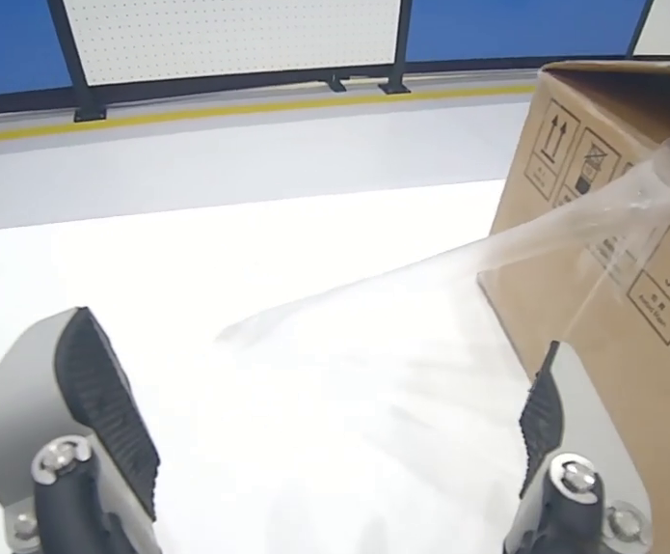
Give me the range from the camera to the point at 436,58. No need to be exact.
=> 101 in.
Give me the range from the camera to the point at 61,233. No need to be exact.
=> 16 in.
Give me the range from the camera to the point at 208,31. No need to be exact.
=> 86 in.
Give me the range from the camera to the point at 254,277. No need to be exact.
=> 15 in.
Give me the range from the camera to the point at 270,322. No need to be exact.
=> 13 in.
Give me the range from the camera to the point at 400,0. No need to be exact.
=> 93 in.
